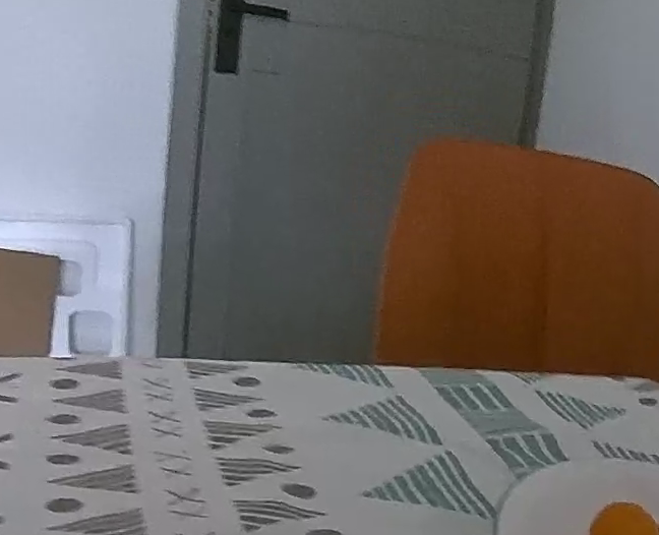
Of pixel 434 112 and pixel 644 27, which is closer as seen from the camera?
pixel 644 27

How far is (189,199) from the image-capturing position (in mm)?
1708

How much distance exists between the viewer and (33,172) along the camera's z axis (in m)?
1.614

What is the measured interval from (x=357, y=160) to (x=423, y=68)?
273 millimetres

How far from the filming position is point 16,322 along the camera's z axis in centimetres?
162.0

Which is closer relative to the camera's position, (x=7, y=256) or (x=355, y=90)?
(x=7, y=256)

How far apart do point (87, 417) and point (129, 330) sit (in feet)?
4.361

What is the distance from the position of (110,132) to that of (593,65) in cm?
109.8

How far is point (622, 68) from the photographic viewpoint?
1.510 m

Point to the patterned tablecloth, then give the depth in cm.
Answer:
(147, 464), 40.4 cm

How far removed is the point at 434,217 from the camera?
80.5 centimetres

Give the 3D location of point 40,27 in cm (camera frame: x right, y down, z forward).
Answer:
(-62.0, -54.7, 153.2)

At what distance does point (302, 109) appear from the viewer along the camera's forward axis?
5.616 feet

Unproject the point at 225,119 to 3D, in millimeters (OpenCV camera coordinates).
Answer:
(-229, -337, 1678)

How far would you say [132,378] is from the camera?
0.507m

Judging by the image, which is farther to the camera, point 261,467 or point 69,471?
point 261,467

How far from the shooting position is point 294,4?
5.381ft

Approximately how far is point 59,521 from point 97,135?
1410 millimetres
